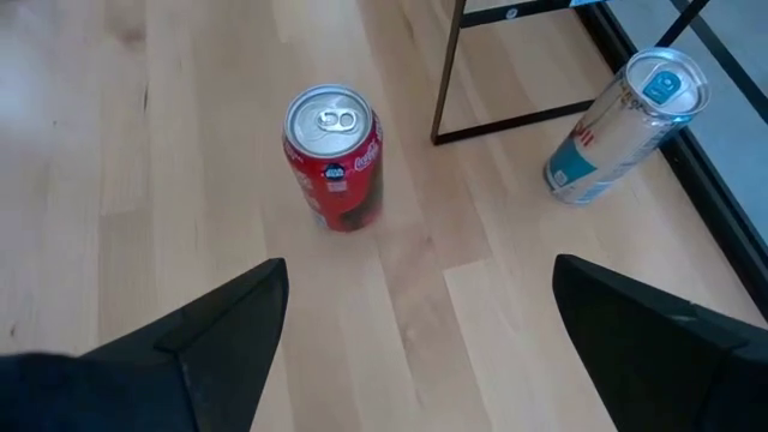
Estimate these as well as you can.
Relative to the red can near (331, 131), tell me if the silver can near (654, 96) is right or left in the image.
A) left
B) right

B)

Is the width of the silver can near (654, 96) small enough for fingers that open to 3cm?
A) Yes
B) No

B)

Is the red can near (331, 131) narrow enough relative to a 10cm gripper opening?
A) Yes
B) No

A)

